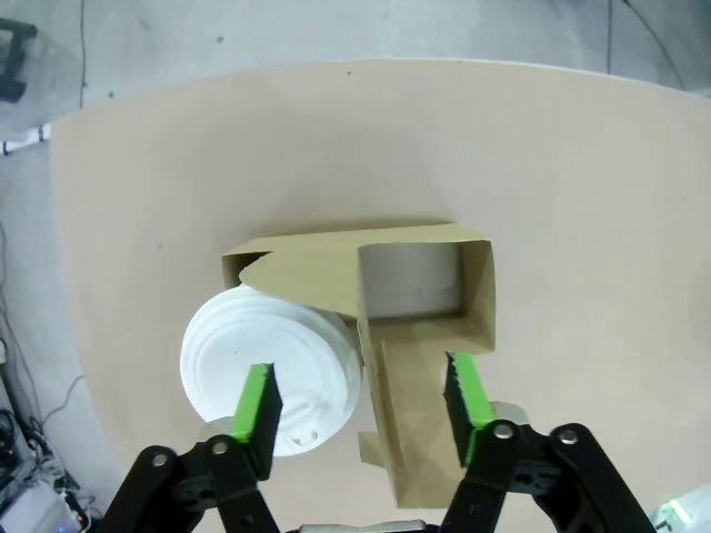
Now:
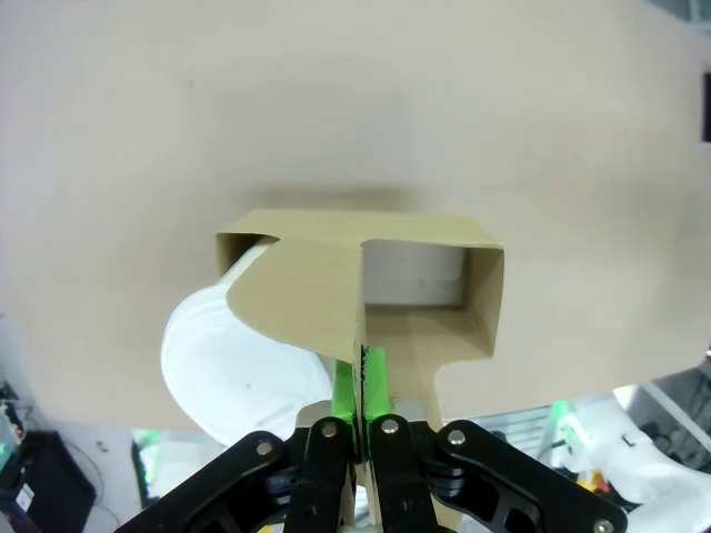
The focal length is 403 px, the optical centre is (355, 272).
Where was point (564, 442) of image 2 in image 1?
[665, 523]
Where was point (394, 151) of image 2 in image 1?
[583, 316]
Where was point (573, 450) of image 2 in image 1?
[673, 528]
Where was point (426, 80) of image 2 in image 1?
[610, 240]
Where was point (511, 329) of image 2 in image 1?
[654, 450]
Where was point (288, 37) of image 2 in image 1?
[483, 199]
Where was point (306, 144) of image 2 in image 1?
[503, 319]
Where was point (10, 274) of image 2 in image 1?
[133, 446]
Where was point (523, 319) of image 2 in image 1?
[664, 440]
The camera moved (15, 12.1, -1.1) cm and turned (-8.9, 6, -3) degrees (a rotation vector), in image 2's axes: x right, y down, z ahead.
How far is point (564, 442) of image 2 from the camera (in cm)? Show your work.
In image 1: (665, 523)
Lens distortion: too large to triangulate
Depth by eye ≈ 71.6 cm
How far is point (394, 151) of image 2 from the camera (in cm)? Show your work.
In image 1: (583, 316)
Lens distortion: too large to triangulate
Depth by eye ≈ 39.8 cm
